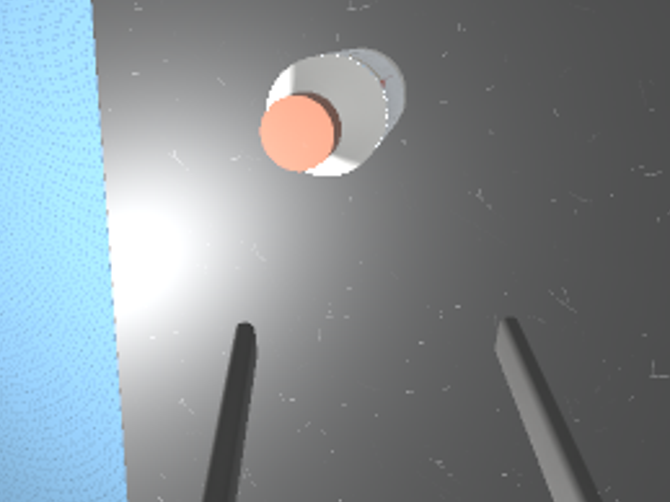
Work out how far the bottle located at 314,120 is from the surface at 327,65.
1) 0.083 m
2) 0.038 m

2

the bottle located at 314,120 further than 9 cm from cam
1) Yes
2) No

1

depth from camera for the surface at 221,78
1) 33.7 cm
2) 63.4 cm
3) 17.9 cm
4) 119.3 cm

1

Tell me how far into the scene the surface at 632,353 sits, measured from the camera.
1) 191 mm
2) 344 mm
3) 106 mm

2

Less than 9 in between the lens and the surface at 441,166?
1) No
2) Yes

1

